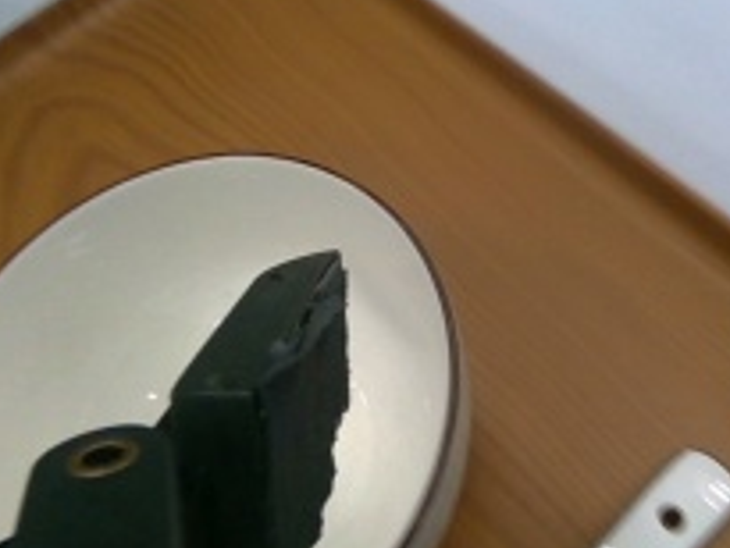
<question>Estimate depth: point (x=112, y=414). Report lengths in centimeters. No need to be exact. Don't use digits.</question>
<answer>Nineteen centimetres.</answer>
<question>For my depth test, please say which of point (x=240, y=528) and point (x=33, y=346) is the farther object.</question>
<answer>Point (x=33, y=346).</answer>
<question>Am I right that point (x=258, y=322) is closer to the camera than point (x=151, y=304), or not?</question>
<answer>Yes.</answer>
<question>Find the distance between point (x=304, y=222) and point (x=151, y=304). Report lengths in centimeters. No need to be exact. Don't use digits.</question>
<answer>Four centimetres.</answer>
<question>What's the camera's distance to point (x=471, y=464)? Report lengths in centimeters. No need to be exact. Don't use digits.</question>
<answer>Twenty centimetres.</answer>
